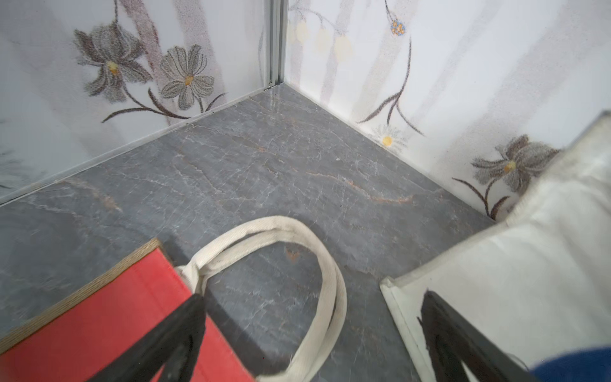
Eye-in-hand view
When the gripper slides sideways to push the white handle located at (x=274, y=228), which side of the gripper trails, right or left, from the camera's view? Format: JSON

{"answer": "right"}

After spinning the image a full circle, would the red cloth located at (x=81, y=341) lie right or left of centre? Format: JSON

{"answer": "left"}

